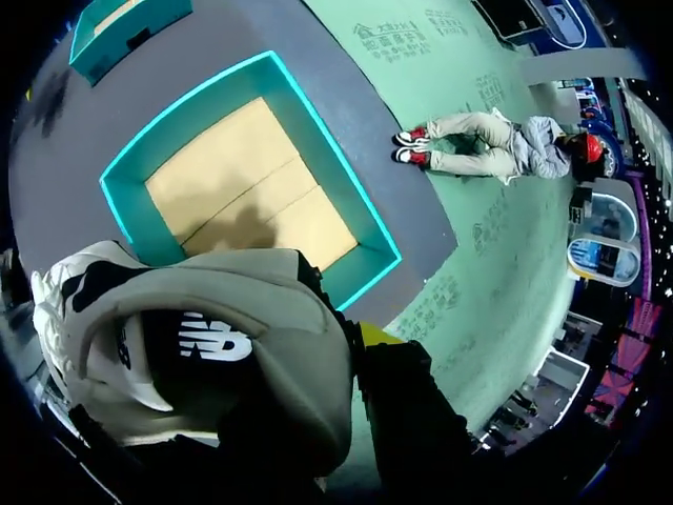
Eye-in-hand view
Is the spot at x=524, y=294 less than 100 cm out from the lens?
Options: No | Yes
No

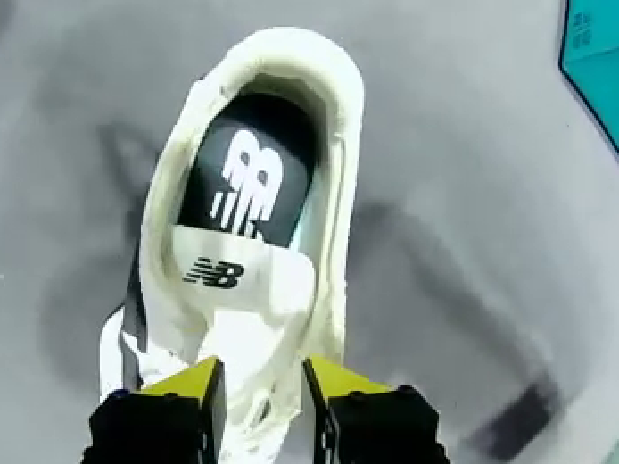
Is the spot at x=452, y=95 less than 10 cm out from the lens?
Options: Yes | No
No

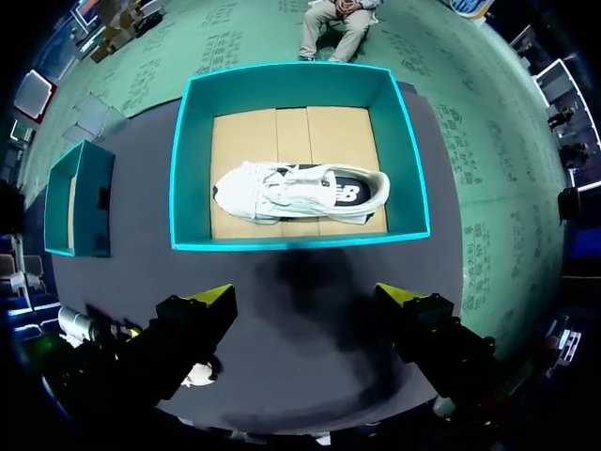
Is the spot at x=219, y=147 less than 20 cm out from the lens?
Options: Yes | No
No

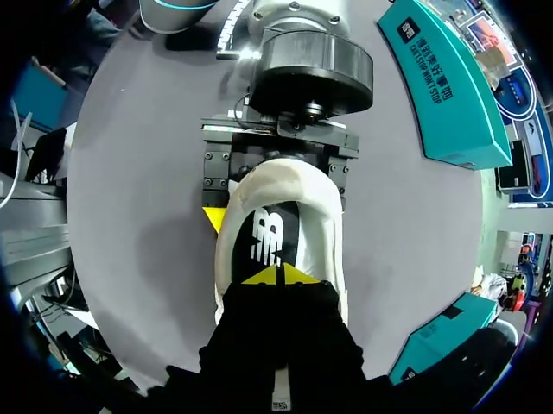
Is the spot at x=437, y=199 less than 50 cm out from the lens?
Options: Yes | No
Yes

